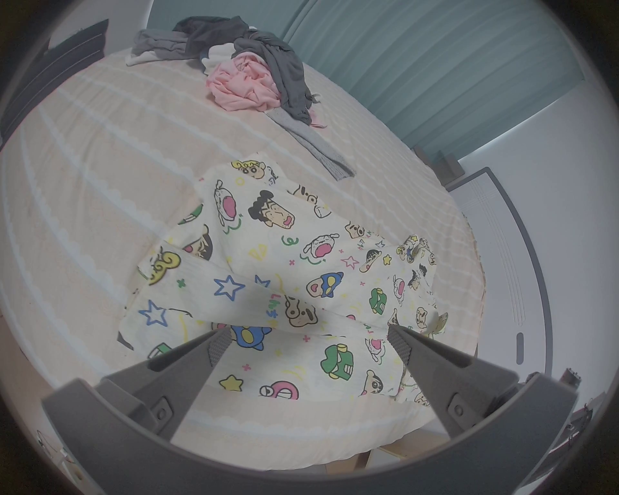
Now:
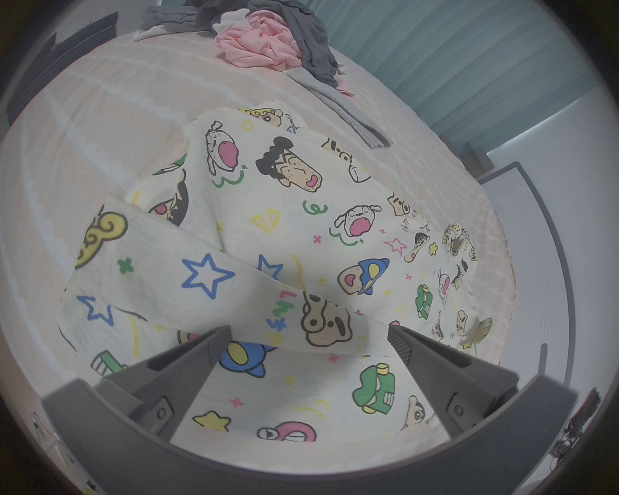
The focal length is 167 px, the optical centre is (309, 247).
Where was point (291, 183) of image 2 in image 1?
[273, 223]
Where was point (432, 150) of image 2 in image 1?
[400, 165]
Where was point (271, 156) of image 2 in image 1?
[258, 205]
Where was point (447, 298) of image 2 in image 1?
[404, 297]
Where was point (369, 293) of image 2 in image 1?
[331, 296]
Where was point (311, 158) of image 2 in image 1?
[287, 204]
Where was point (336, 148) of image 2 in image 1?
[305, 192]
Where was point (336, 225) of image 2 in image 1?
[304, 251]
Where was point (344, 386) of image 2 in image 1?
[314, 357]
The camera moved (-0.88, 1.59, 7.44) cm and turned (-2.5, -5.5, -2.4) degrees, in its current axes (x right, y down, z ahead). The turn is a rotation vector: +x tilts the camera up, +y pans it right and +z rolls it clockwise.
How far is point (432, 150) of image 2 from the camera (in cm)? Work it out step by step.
Same point in image 1: (400, 165)
Lens distortion: too large to triangulate
Estimated depth ≈ 52.4 cm
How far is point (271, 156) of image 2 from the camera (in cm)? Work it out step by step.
Same point in image 1: (258, 205)
Lens distortion: too large to triangulate
Estimated depth ≈ 14.2 cm
